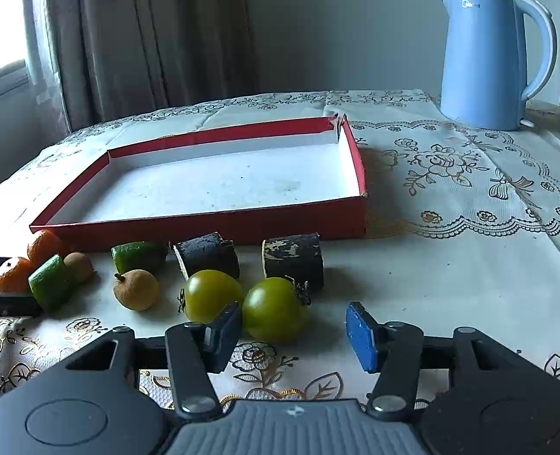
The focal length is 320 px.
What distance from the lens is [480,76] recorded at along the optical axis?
1.274 ft

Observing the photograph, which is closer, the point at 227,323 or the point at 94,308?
the point at 227,323

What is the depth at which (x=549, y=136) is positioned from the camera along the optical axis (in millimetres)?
382

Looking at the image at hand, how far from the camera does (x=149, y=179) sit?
0.369 metres

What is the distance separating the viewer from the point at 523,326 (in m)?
0.145

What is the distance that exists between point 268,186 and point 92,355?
0.257 m

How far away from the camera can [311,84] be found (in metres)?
1.238

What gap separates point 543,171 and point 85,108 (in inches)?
41.75

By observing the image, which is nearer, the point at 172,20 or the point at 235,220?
the point at 235,220

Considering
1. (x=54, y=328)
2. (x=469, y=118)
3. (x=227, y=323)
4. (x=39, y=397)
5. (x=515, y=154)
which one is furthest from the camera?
(x=469, y=118)

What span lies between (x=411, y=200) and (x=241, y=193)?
15.9 centimetres

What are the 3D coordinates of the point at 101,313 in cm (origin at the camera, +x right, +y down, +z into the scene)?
(-12.6, 5.9, 19.8)

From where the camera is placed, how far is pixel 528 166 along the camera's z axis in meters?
0.300

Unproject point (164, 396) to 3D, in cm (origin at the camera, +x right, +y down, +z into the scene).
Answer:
(-5.6, 8.0, 13.3)

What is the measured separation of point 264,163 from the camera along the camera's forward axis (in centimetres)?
35.9

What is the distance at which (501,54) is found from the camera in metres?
0.353

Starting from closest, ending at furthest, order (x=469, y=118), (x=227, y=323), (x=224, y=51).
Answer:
(x=227, y=323) → (x=469, y=118) → (x=224, y=51)

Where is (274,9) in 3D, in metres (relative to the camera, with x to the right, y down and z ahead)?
(-0.033, -0.895, 1.121)

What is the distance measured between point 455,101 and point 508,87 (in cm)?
9.8

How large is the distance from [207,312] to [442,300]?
0.138 metres

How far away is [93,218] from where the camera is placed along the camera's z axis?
0.312m

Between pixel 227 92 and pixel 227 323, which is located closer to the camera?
pixel 227 323

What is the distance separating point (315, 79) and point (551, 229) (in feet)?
3.858
